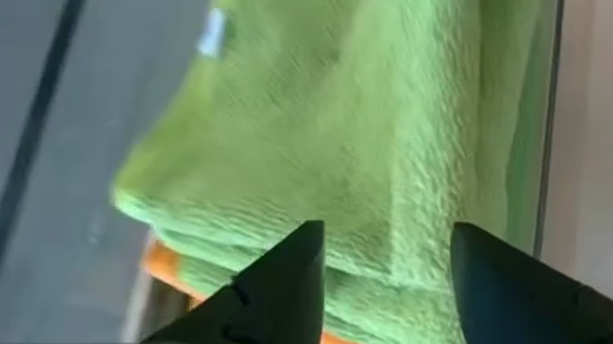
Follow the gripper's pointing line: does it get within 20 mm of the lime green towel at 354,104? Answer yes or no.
Yes
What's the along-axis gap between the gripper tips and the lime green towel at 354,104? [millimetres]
93 mm
